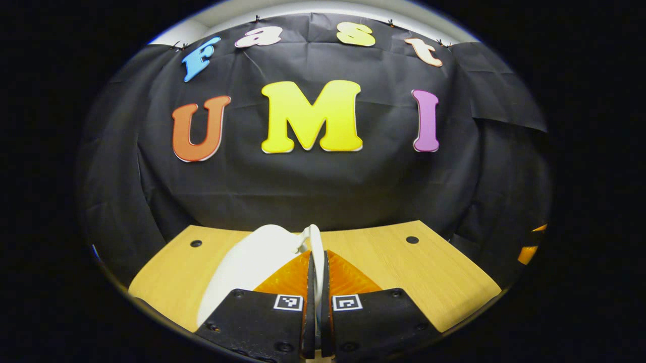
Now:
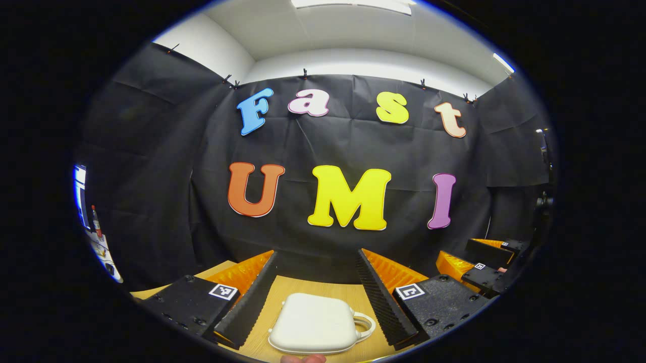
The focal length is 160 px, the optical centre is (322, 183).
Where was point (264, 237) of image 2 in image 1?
[217, 184]
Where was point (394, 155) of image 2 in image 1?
[362, 70]
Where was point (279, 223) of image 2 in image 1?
[230, 161]
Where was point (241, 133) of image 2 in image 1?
[184, 80]
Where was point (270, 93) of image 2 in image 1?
[217, 39]
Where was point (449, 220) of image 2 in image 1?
[438, 144]
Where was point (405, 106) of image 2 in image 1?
[370, 33]
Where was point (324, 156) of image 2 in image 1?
[276, 76]
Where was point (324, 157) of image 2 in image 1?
[276, 76]
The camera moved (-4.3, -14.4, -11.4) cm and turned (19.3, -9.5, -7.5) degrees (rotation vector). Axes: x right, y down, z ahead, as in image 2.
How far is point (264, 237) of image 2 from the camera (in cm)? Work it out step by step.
Same point in image 1: (217, 184)
Lens distortion: too large to triangulate
Estimated depth ≈ 64.3 cm
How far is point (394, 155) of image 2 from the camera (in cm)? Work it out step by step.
Same point in image 1: (362, 70)
Lens distortion: too large to triangulate
Estimated depth ≈ 63.3 cm
